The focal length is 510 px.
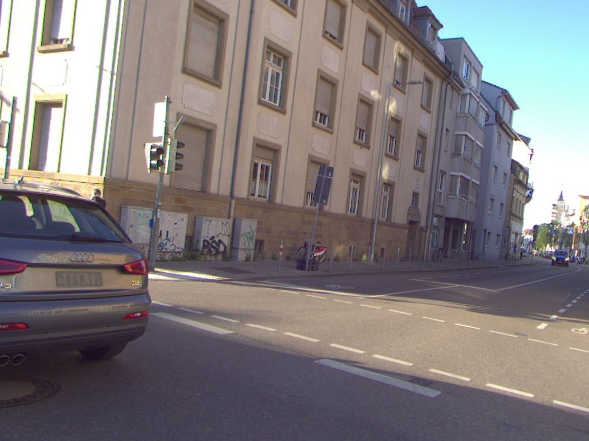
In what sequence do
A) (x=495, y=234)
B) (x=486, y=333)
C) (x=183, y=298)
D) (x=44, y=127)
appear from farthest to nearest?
(x=495, y=234) → (x=44, y=127) → (x=183, y=298) → (x=486, y=333)

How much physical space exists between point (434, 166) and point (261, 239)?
53.8 ft

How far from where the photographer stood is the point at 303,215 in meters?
20.5

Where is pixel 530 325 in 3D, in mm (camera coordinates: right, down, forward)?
(5068, 2191, 10348)

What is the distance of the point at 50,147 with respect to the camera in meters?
15.6

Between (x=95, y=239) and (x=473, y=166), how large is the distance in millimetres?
34286

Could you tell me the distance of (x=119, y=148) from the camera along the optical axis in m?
14.0

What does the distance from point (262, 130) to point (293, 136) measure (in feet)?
5.94

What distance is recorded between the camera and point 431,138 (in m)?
30.8

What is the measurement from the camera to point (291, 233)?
1999 centimetres

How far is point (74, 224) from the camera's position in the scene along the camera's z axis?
14.2 feet

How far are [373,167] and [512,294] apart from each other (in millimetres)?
10018

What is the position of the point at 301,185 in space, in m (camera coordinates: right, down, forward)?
(0.30, -1.33, 20.27)

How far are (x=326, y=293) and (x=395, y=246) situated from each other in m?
15.8

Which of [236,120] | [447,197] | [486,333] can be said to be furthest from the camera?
[447,197]

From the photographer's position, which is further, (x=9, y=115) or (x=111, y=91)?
(x=9, y=115)

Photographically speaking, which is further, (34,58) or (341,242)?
(341,242)

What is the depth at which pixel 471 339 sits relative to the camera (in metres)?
8.12

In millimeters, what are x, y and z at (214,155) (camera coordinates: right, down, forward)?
(-2476, -1972, 16680)

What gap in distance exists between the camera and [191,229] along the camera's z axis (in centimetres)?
1599

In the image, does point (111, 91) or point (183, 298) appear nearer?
point (183, 298)

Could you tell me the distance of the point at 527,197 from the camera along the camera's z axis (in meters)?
60.4

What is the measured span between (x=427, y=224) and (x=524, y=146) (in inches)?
1287
